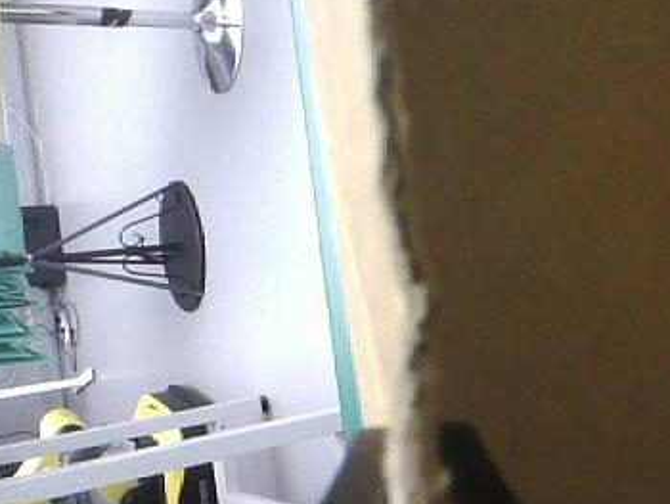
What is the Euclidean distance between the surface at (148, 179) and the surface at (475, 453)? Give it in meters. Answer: 4.025
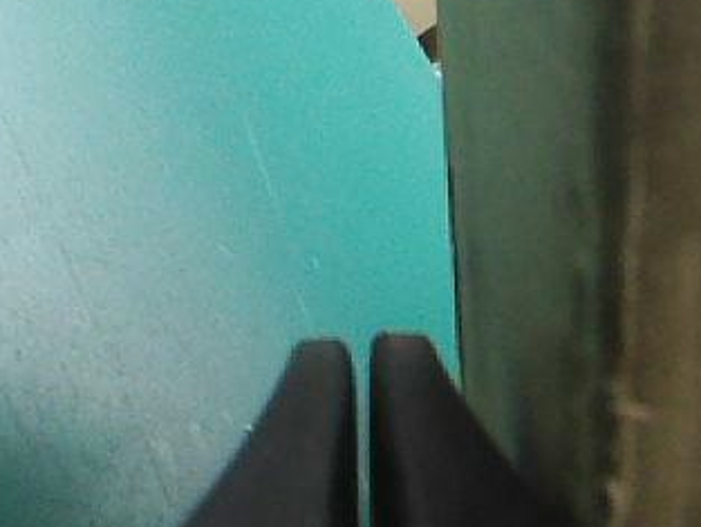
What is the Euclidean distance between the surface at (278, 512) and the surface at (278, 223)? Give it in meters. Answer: 0.454
